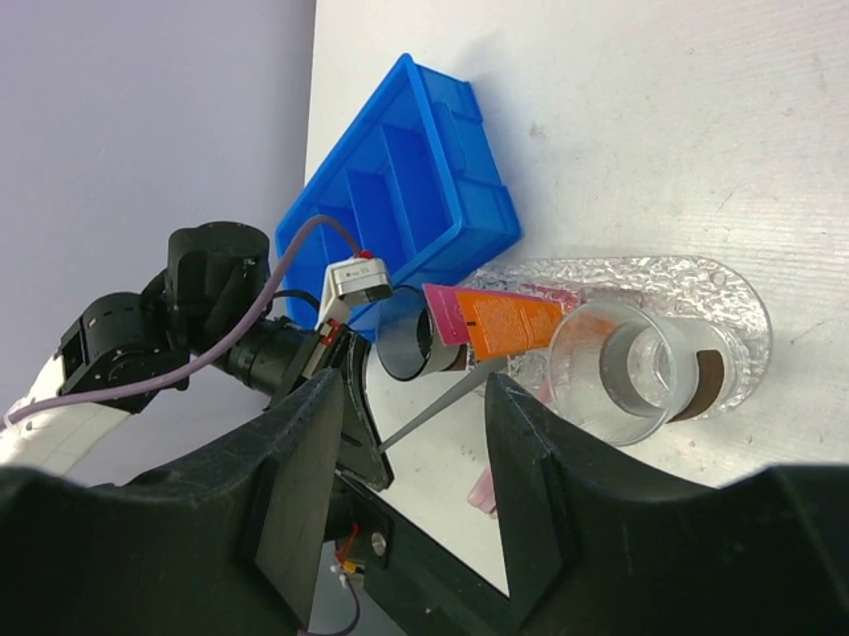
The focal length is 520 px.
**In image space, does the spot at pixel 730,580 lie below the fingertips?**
Yes.

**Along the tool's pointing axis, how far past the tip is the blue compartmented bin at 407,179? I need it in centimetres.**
38.5 centimetres.

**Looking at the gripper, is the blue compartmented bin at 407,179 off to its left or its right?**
Left.

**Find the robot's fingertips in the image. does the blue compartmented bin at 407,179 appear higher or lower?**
Higher.

